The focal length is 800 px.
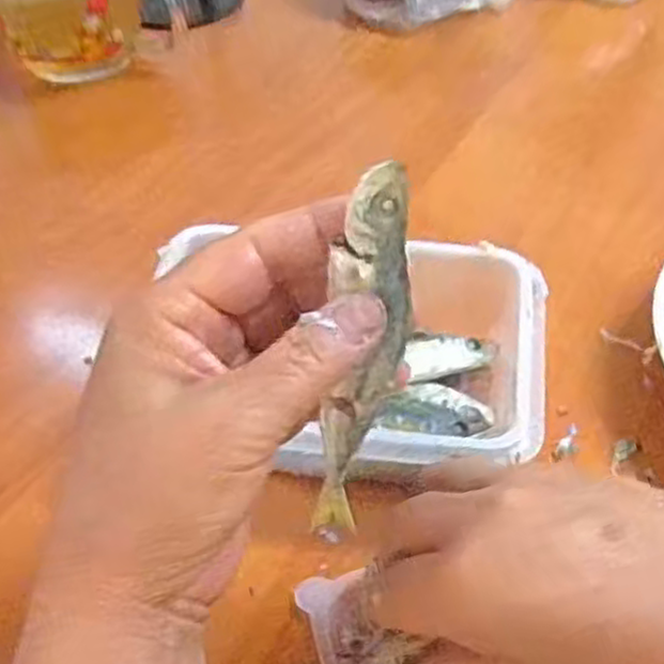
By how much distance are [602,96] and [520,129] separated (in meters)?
0.08

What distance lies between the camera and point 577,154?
550mm

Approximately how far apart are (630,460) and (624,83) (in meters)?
0.36

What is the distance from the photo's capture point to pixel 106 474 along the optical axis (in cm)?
21.9

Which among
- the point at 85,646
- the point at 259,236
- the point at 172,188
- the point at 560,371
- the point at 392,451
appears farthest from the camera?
the point at 172,188

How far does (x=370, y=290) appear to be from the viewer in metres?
0.24

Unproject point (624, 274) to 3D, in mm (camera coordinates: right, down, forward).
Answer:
(170, -33, 460)

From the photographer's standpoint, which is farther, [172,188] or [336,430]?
[172,188]

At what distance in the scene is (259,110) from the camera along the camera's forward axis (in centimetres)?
61.0

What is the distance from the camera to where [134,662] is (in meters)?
0.22

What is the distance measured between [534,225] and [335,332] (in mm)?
302

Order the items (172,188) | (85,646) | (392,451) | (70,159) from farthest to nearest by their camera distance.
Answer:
(70,159) → (172,188) → (392,451) → (85,646)

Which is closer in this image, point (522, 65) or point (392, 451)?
point (392, 451)

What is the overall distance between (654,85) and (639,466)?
35.9 centimetres

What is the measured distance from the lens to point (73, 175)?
58.5 centimetres

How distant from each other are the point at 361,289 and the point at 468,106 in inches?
15.93

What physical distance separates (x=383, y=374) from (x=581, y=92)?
17.57 inches

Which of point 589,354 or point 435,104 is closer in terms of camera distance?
point 589,354

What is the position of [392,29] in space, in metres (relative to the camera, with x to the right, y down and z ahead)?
(0.049, -0.227, 0.648)

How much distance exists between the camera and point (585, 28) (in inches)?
26.29

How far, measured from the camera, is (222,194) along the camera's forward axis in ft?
1.72

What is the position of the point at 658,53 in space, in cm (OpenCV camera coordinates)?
(25.4, -21.3, 63.9)

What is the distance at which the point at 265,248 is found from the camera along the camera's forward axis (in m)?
0.25
